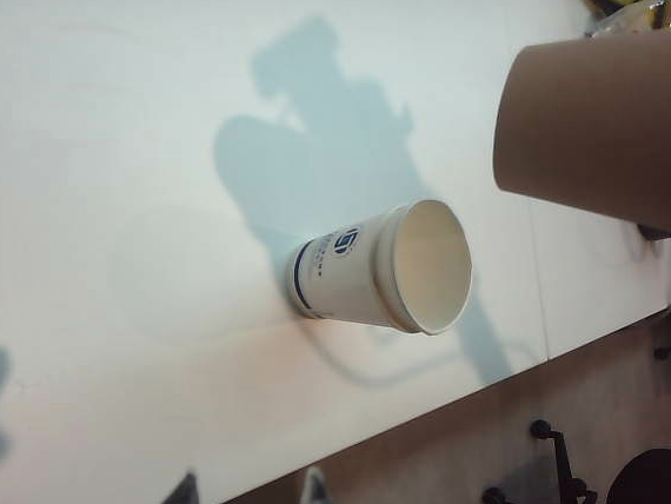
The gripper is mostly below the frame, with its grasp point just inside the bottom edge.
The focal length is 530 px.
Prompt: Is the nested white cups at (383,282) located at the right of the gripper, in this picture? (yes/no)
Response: Yes

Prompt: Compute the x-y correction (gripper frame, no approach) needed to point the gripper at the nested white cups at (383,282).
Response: Move the gripper 4.9 cm to the right and 5.7 cm down.

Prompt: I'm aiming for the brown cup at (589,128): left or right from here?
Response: Confirmed: right.

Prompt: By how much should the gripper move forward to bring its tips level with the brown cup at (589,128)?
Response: That'd be 10.7 cm.

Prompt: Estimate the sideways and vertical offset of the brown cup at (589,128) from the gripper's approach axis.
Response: To line the gripper up with the brown cup at (589,128) in its own frame, it should move 9.8 cm to the right and 3.9 cm up.

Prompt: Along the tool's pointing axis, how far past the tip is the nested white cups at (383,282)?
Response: Estimated 18.2 cm.

